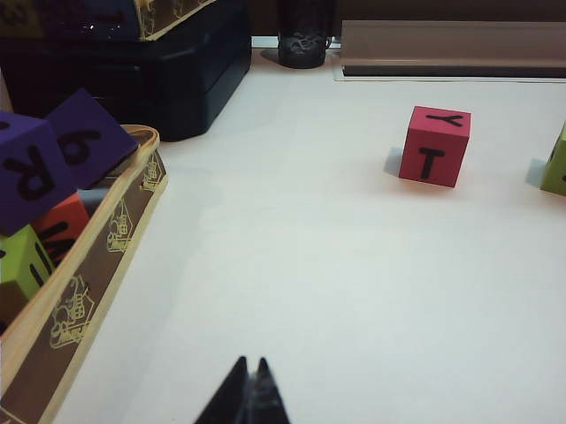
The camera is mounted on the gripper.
The straight-line distance between the gripper tips and the lime-green block at x=549, y=185 is 13.9 inches.
